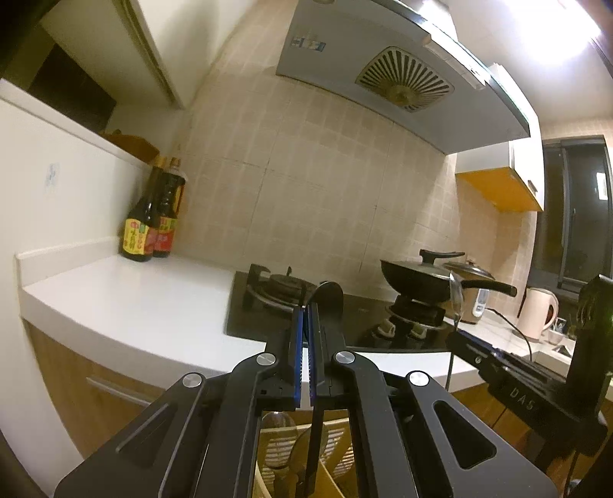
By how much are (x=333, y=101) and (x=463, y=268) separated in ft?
2.83

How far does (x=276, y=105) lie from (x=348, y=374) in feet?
2.96

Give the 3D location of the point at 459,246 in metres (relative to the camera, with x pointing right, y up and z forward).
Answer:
(0.800, 0.040, 1.043)

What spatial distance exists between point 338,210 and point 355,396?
822mm

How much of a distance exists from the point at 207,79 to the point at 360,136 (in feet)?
2.14

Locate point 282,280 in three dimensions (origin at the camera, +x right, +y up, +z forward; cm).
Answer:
(-5.6, -6.3, 55.9)

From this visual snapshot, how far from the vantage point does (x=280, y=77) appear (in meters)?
0.73

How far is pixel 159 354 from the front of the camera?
0.20m

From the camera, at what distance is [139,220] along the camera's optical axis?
0.46m

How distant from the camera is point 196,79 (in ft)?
1.97

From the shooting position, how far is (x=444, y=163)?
0.96m

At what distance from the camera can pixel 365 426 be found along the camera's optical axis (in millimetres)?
49

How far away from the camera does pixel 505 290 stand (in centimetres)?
38.3

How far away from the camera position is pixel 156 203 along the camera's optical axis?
1.710ft

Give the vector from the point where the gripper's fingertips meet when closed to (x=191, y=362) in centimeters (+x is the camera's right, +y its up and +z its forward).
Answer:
(-12.4, -8.3, 8.4)

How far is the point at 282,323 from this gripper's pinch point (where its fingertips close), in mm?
292

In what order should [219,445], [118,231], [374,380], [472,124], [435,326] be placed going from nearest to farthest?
[219,445] < [374,380] < [118,231] < [435,326] < [472,124]

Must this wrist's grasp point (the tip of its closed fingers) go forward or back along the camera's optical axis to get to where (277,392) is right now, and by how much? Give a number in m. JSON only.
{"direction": "back", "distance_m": 0.062}

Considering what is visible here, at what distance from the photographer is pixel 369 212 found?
0.89 meters

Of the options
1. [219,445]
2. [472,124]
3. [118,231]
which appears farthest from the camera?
[472,124]

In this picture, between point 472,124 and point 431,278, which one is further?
point 472,124

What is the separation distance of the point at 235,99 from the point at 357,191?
58.6 cm

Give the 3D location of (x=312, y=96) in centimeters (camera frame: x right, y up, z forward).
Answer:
(2.5, 61.5, 77.0)

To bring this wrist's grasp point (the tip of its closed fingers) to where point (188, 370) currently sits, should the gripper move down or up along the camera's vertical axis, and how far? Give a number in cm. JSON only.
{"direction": "down", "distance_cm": 9.2}

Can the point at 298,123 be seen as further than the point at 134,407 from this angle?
Yes

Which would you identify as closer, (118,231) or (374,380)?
(374,380)

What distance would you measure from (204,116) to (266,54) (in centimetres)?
38.1
